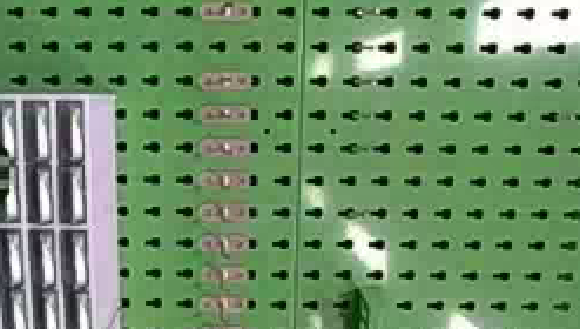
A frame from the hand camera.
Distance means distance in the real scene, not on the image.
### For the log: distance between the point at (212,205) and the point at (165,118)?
Straight-line distance, the point at (212,205) to the point at (165,118): 5.9 inches.

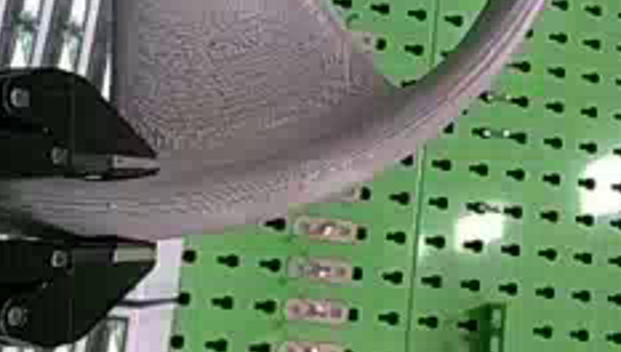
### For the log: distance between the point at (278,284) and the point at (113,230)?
Straight-line distance, the point at (278,284) to the point at (113,230): 22.5 inches.

